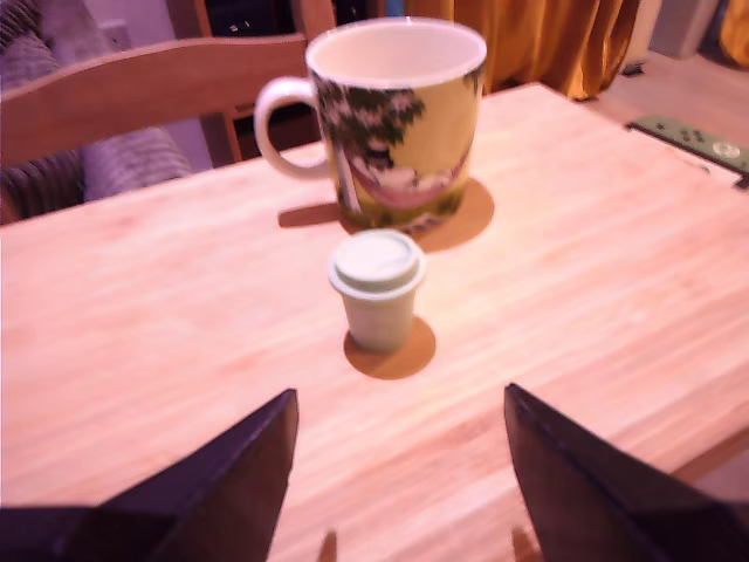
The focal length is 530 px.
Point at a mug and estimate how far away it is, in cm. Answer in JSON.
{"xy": [393, 84], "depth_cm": 21.4}
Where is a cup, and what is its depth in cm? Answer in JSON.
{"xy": [378, 268], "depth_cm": 18.7}
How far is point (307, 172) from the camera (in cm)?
27.3
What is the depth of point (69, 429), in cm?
19.4
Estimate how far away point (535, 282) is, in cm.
23.9
